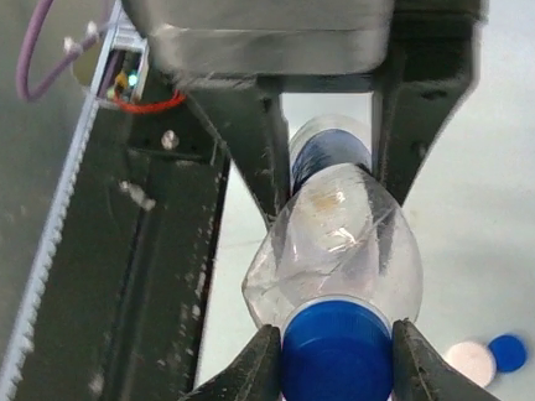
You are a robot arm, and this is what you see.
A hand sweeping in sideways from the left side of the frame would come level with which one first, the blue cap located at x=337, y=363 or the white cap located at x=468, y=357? the blue cap
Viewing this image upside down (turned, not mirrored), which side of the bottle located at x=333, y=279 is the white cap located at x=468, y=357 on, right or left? left
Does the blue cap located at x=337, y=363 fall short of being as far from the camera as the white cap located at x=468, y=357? yes
